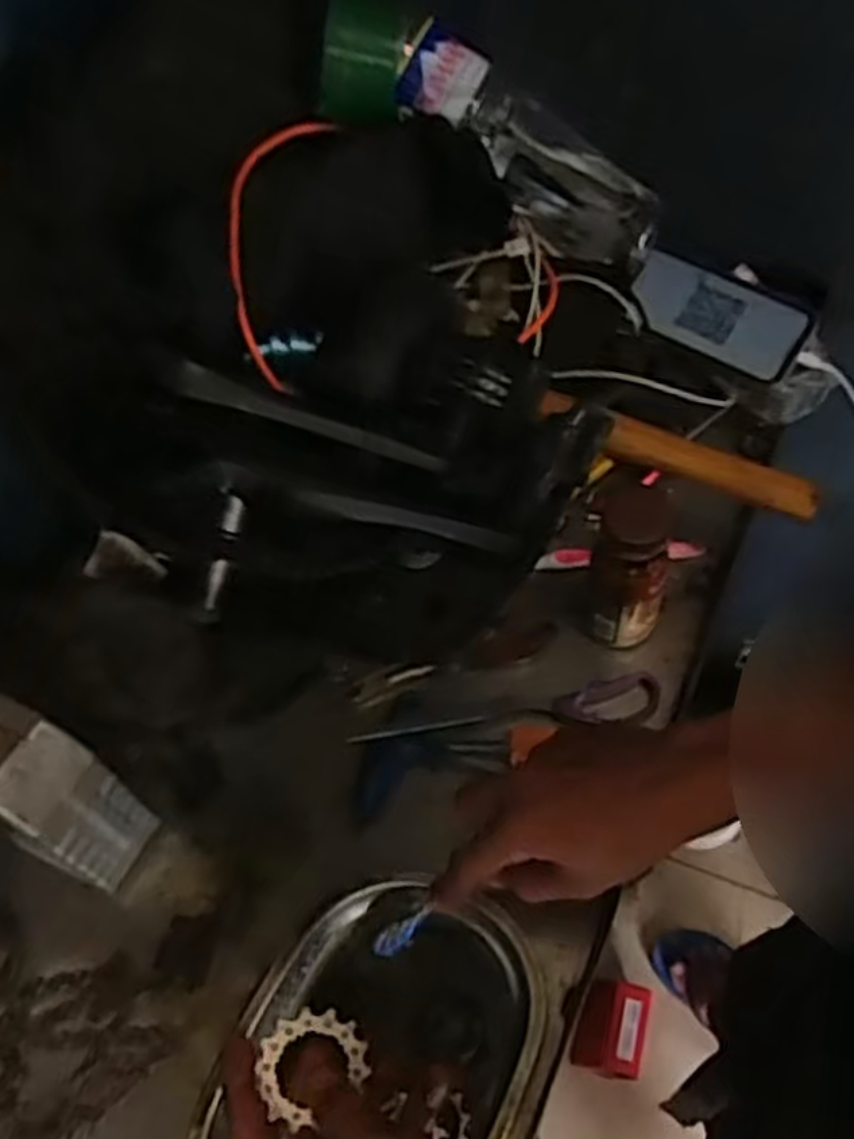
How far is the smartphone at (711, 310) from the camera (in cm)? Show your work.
Edges: (633, 278), (798, 356)
Real size across the line of sight ≈ 14.0 cm
Apparent size = √((798 - 633)² + (356 - 278)²) = 183 px
Focal length ≈ 1000 px
Depth = focal length × real size / apparent size = 1000 × 14.0 / 183 = 76.5 cm
